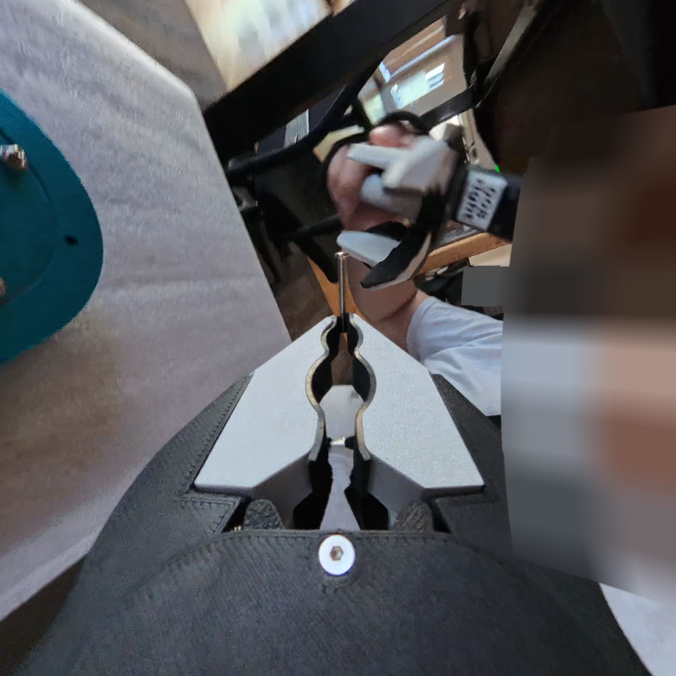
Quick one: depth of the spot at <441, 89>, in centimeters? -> 495.5
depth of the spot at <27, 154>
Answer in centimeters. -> 12.0
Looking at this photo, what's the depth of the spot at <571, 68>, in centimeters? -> 53.0
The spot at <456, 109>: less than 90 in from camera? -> yes
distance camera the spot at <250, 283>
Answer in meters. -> 0.260
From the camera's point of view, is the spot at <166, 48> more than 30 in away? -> yes
